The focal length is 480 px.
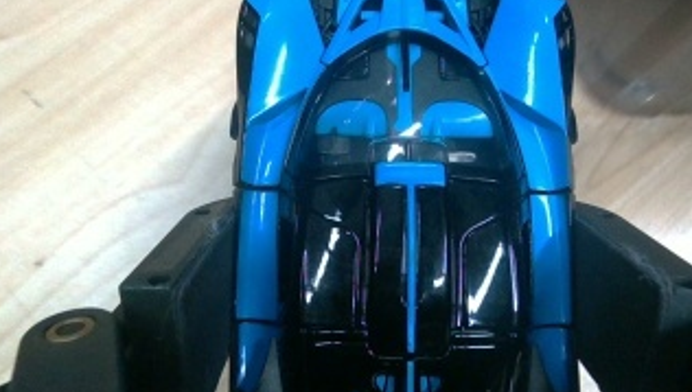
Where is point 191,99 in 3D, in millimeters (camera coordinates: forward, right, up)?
(210, -67, 42)

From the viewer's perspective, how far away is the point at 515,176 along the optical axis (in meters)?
0.084

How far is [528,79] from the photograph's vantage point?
0.284 ft

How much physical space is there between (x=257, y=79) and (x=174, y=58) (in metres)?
0.145

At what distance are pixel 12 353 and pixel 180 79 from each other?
13.1 cm

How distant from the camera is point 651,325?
0.223 feet

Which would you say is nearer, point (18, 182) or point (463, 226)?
point (463, 226)

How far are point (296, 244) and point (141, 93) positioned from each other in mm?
160

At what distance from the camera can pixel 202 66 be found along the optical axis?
8.42 inches

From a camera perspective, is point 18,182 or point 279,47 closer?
point 279,47

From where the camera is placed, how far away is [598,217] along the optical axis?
8.8 centimetres

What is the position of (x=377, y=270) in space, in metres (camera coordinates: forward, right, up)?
(0.079, 0.005, -0.012)

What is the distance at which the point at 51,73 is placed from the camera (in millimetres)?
215

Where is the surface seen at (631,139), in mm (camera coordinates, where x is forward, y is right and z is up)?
(199, 121, 24)

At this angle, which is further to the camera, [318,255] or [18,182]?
[18,182]

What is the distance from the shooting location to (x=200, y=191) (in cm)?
20.0

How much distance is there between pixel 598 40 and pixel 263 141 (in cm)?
18.7

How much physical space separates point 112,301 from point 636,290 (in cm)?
18.4

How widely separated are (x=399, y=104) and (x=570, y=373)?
0.055 meters

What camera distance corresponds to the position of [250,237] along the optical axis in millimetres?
85

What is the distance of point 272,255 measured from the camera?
0.084 m
